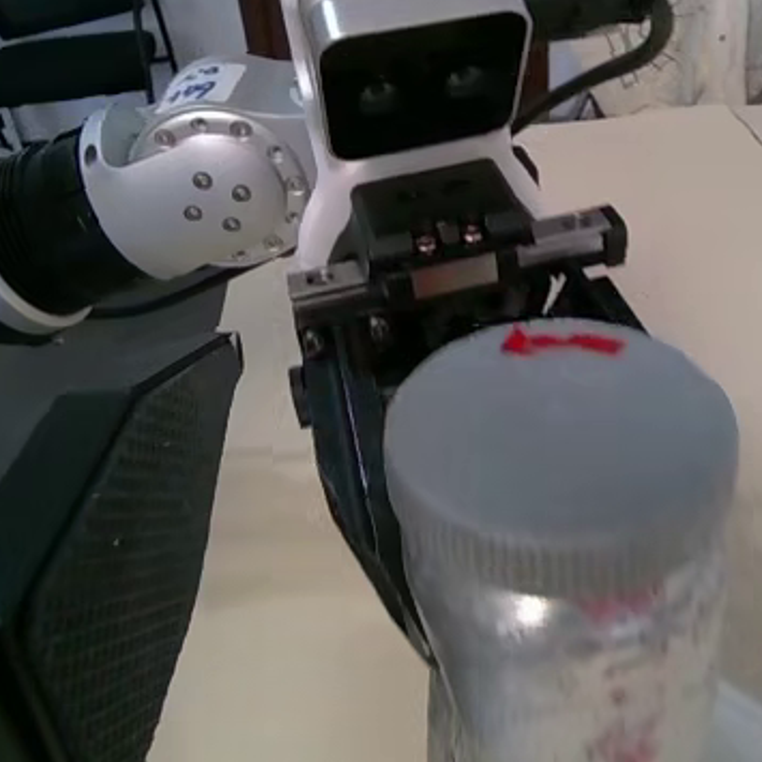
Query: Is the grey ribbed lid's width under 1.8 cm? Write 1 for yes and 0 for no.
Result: 0
